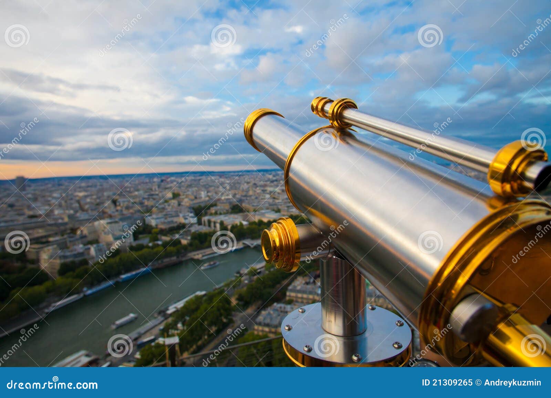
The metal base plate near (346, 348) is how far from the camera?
75.7 cm.
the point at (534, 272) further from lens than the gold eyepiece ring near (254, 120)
No.
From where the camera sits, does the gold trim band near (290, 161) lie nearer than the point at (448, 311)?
No.
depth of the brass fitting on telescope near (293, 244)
78.5 cm.
